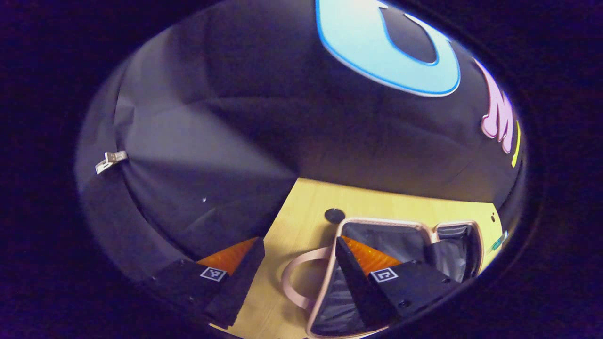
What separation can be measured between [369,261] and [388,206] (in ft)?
1.185

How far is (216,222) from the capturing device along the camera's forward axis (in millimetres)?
370

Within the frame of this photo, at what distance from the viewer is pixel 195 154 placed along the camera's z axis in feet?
0.992

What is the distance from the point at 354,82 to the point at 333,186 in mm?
344

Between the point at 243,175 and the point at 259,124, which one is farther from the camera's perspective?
the point at 243,175

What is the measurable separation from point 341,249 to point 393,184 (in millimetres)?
361

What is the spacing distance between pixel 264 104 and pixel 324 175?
27.2 centimetres

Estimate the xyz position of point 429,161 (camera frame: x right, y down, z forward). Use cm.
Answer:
(32.3, -3.1, 27.4)

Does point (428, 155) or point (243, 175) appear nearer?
point (428, 155)

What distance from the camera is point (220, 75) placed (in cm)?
21.4

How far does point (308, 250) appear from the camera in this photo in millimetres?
282

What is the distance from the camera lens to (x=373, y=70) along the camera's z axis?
15.5 centimetres

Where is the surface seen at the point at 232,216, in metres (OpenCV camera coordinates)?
(-0.203, 0.149, 0.396)

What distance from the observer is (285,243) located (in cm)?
29.5

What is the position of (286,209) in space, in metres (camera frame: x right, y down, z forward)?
(-0.037, 0.109, 0.382)

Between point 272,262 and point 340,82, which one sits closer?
point 340,82

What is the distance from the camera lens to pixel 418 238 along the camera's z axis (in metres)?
0.229

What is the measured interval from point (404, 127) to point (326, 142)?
0.176m

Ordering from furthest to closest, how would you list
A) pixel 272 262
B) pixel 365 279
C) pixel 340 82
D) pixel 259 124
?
pixel 259 124, pixel 272 262, pixel 340 82, pixel 365 279

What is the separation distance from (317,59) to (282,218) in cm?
38.7

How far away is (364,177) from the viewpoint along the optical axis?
0.393 meters

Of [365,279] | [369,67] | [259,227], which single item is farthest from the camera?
[259,227]

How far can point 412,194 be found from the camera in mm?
399
